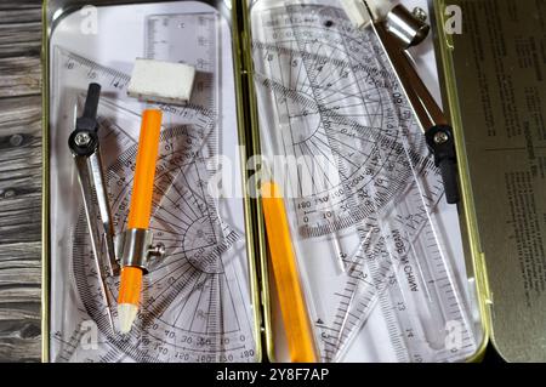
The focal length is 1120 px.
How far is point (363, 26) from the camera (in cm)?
49.1
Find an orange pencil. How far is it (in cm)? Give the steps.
Position in the image: (140, 214)
Edge pixels: (125, 333), (152, 109)
Size in the image = √((152 - 125)² + (333 - 109)²) = 226 px
Actual size ≈ 9.0 cm
Depth = focal length × actual size / size in the image = 1120 × 9.0 / 226 = 44.6 cm
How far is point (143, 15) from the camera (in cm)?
50.0
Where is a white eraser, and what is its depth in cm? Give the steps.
Position in the image: (161, 81)
Edge pixels: (131, 79), (192, 84)
Size in the image = √((192 - 131)² + (84 - 79)²) = 61 px
Actual size ≈ 2.6 cm
Depth = focal length × actual size / size in the image = 1120 × 2.6 / 61 = 47.7 cm
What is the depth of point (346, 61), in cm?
49.2
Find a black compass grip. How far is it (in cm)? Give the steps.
Position in the image: (444, 159)
Edge pixels: (437, 125), (455, 203)
Size in the image = √((455 - 437)² + (203 - 125)²) = 80 px
Actual size ≈ 3.3 cm
Depth = focal length × actual size / size in the image = 1120 × 3.3 / 80 = 46.2 cm
